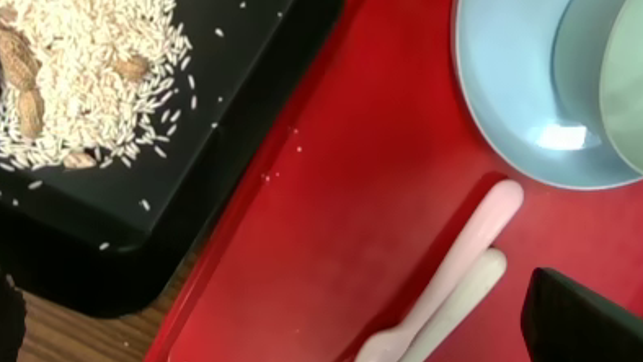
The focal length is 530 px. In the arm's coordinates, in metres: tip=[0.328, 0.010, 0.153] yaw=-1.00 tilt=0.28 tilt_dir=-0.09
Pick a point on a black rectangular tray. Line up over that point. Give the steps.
Black rectangular tray: at (239, 59)
Spot straight below the gripper: (211, 101)
Error right in the image ~ 0.012 m
Error up in the image ~ 0.019 m
Image right, in the arm's axes = (cos(yaw), sin(yaw)) = (cos(-1.00), sin(-1.00)) = (0.540, -0.841)
Image up, in the arm's axes = (-sin(yaw), cos(yaw)) = (0.841, 0.540)
Move = error right * image right + error up * image up = 0.012 * (0.540, -0.841) + 0.019 * (0.841, 0.540) = (0.022, 0.000) m
New position = tip + move = (0.328, 0.010) + (0.022, 0.000) = (0.350, 0.010) m
Length of the move = sqrt(0.022**2 + 0.000**2) = 0.022 m
Lined up before moving (within 0.02 m)? 0.022 >= 0.02, so no
